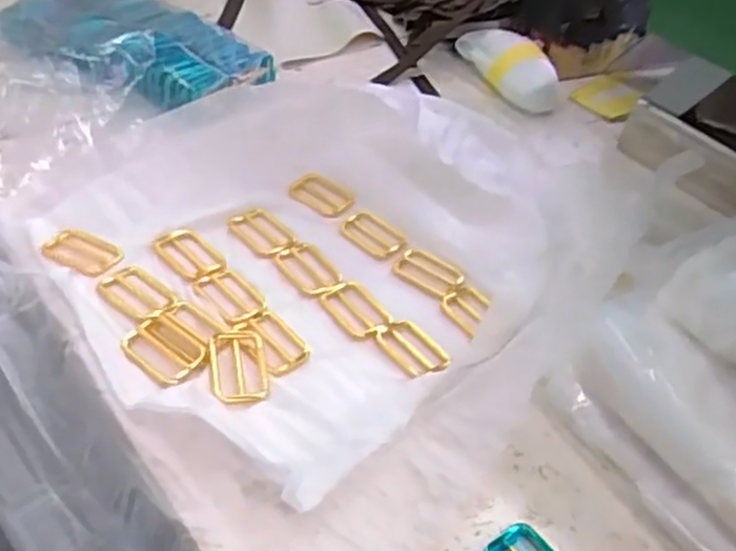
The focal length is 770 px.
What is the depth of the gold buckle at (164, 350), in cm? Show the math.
Edges: (137, 326), (191, 374)
Real span ≈ 4.0 cm
Span in pixels = √((191 − 137)² + (374 − 326)²) = 72 px
Depth = focal length × real span ÷ span in pixels = 770 × 4.0 ÷ 72 = 42.8 cm
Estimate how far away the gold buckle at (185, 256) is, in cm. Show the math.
Edges: (163, 234), (211, 275)
Real span ≈ 4.1 cm
Span in pixels = √((211 − 163)² + (275 − 234)²) = 63 px
Depth = focal length × real span ÷ span in pixels = 770 × 4.1 ÷ 63 = 50.1 cm
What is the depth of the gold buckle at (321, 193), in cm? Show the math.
Edges: (297, 179), (347, 210)
Real span ≈ 4.3 cm
Span in pixels = √((347 − 297)² + (210 − 179)²) = 59 px
Depth = focal length × real span ÷ span in pixels = 770 × 4.3 ÷ 59 = 56.1 cm
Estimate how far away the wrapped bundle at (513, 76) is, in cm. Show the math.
Edges: (472, 31), (552, 111)
Real span ≈ 10.6 cm
Span in pixels = √((552 − 472)² + (111 − 31)²) = 113 px
Depth = focal length × real span ÷ span in pixels = 770 × 10.6 ÷ 113 = 72.2 cm
